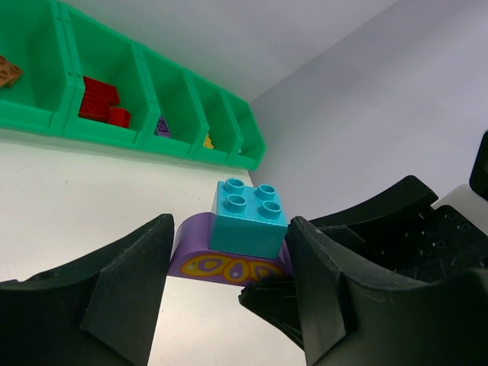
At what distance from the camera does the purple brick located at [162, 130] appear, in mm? It's roughly 535 millimeters from the lens.
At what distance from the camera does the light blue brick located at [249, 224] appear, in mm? It's roughly 123 millimeters from the lens.
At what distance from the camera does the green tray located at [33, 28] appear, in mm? It's roughly 391 millimeters from the lens.
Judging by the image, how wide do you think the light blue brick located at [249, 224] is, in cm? 3.1 centimeters wide.
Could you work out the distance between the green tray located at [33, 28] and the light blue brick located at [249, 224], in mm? Best guess: 448 millimeters.
